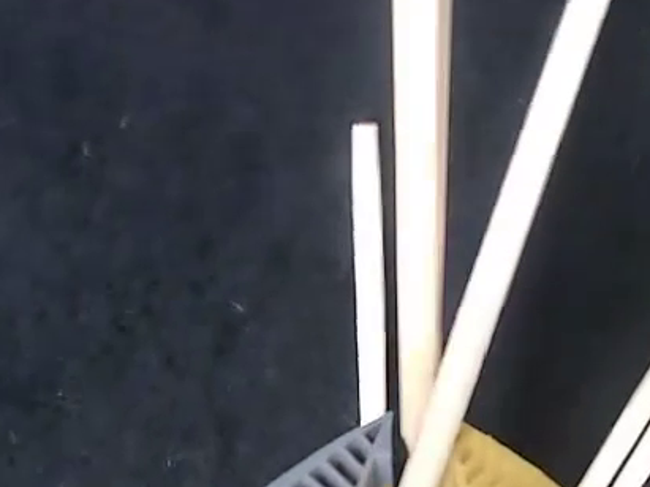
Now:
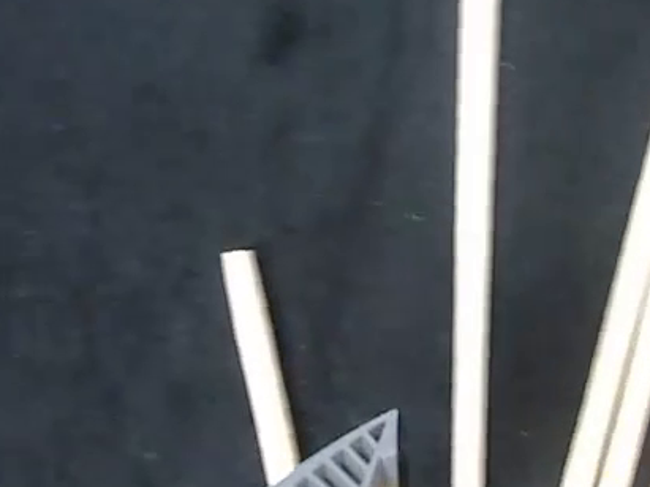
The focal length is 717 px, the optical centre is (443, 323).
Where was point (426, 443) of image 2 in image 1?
[510, 347]
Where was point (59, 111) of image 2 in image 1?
out of view
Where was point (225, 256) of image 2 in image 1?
[354, 132]
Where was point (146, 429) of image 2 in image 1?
[239, 288]
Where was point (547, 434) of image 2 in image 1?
[626, 357]
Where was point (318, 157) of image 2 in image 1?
[468, 41]
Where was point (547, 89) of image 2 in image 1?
out of view
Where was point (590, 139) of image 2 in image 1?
out of view
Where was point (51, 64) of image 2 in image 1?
out of view
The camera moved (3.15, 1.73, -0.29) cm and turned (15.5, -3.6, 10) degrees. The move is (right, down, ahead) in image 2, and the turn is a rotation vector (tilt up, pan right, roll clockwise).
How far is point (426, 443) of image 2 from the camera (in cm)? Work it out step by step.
Match in image 1: (510, 347)
Lens distortion: small
Corrected for the turn = (510, 347) rotated by (-15.5, 3.6, -10) degrees = (581, 531)
Shift in x = 581 − 426 = 155 px
Pixels from centre = 581 − 443 = 138 px
Depth = (focal length × move right − pixels from centre × move ahead) / shift = (717 × 3.15 − 138 × (-0.29)) / 155 = (2258.55 − (-40.02)) / 155 = 2298.57 / 155 = 14.8 cm
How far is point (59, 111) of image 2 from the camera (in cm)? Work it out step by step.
Match in image 1: out of view, so can't triangulate
Depth ≈ 14.0 cm
